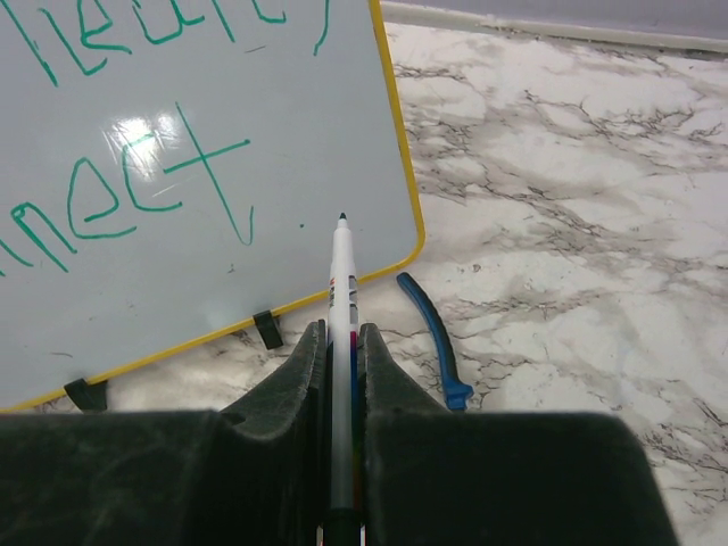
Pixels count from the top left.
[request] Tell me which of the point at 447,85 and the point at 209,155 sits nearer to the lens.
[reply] point at 209,155
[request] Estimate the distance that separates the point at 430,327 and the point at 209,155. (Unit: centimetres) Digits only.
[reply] 18.2
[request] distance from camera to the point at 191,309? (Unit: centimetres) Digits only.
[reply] 31.2
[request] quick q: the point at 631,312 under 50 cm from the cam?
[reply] yes
